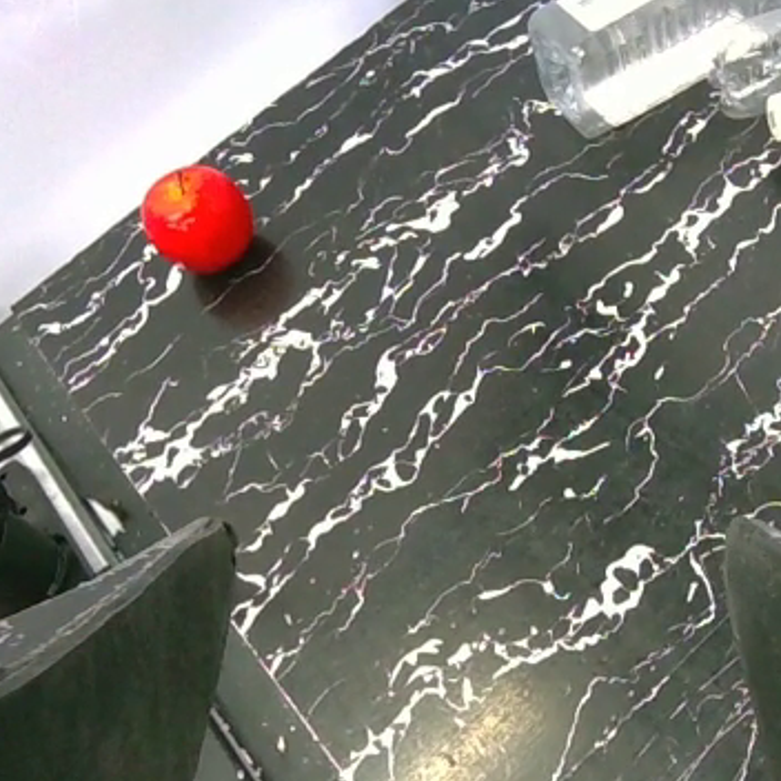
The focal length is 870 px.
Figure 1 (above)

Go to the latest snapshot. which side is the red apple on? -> left
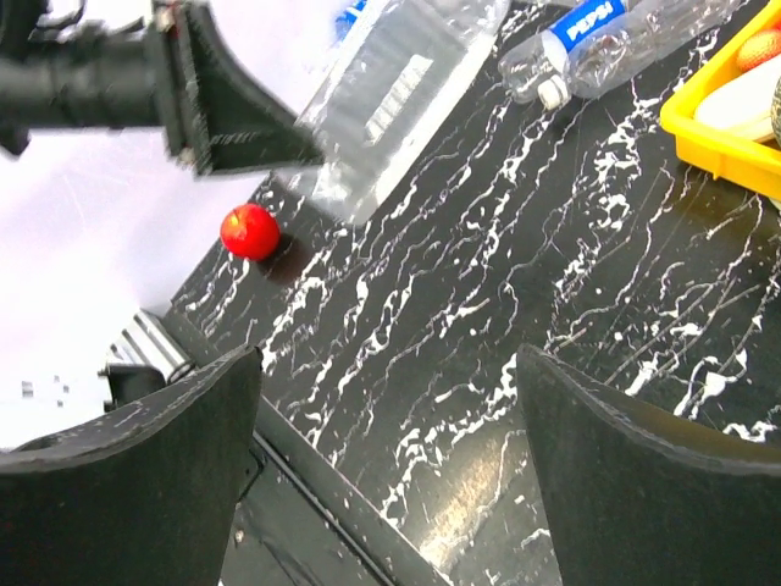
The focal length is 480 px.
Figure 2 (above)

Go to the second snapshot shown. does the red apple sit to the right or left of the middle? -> left
